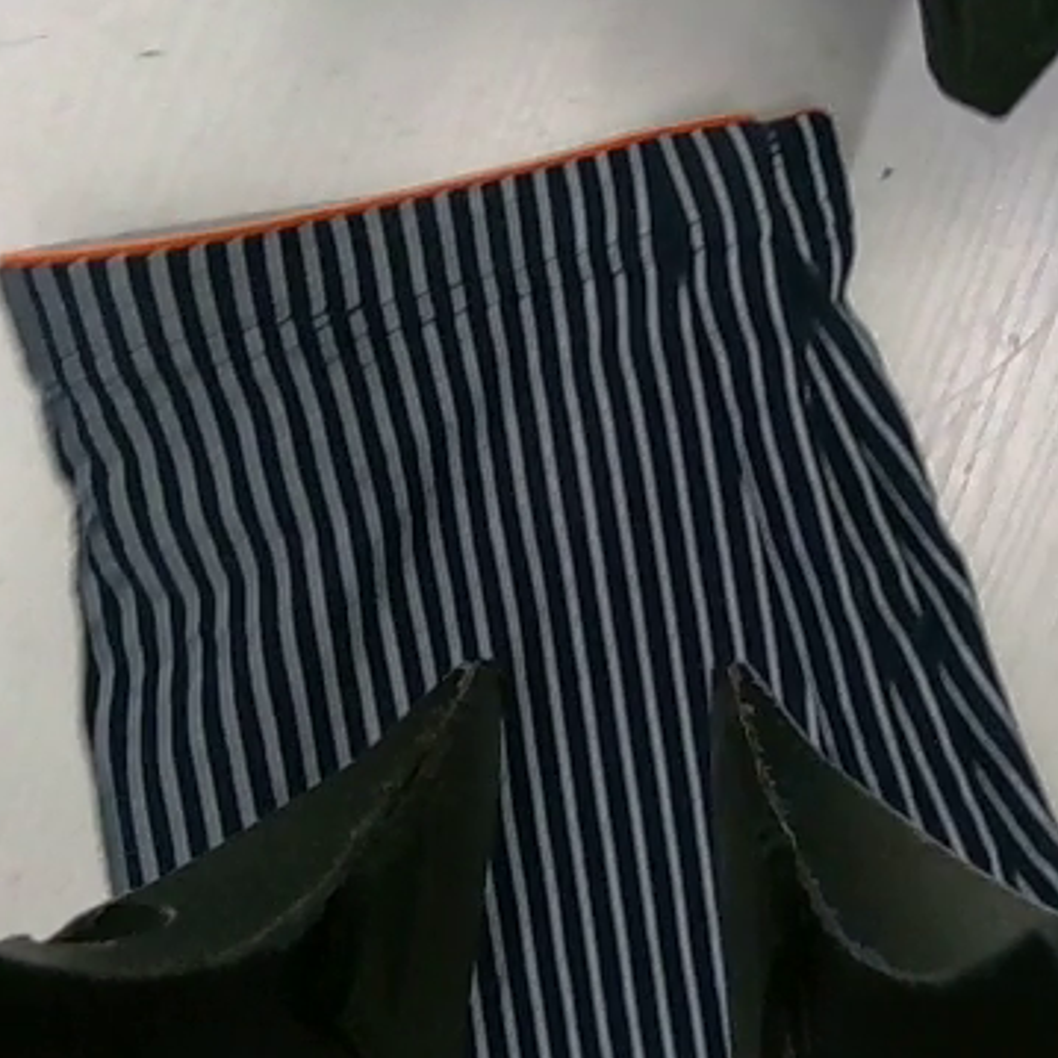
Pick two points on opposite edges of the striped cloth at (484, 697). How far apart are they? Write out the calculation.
Real span ≈ 18.1 cm
Opposite edges: (99, 772), (973, 604)
Span in the image = sqrt((973 - 99)^2 + (772 - 604)^2) = 890 px
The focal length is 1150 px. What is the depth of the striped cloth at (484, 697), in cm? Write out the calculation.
Depth = focal length * real span / span in the image = 1150 * 18.1 / 890 = 23.4 cm
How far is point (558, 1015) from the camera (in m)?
0.234
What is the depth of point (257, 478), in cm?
22.7
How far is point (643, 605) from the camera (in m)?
0.233
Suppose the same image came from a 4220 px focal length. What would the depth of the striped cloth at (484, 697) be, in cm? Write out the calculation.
Depth = focal length * real span / span in the image = 4220 * 18.1 / 890 = 85.8 cm
